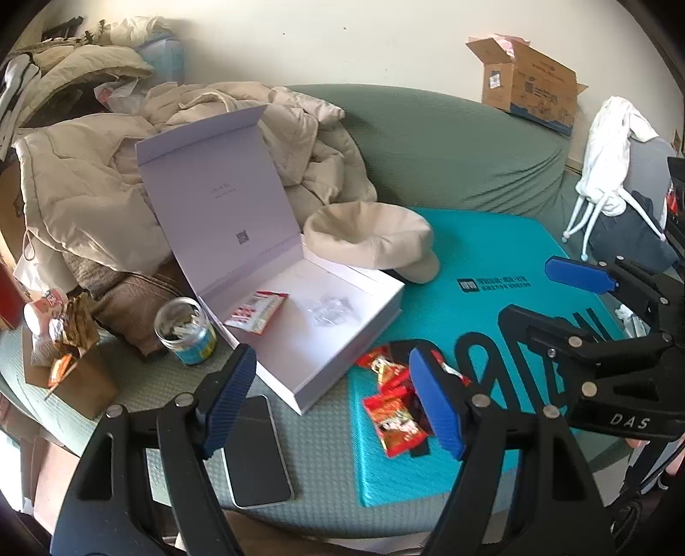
### Give a pixel on the beige cap, and its distance along the optical axis in metres. If it isn't there, say "absent".
x=373, y=240, 0.374 metres

### At which pixel can you see a teal mat, and how far away, in metres? If it isn't there, say "absent".
x=492, y=257, 0.515 metres

### Which is further into the scene, the dark phone @ x=255, y=453 or pixel x=363, y=182? If it isn't there, say "absent".
pixel x=363, y=182

### Let me know the depth of the open lavender box @ x=326, y=338. I need it in metres. Number only. If it isn't there, say "absent".
0.369

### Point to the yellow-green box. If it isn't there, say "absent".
absent

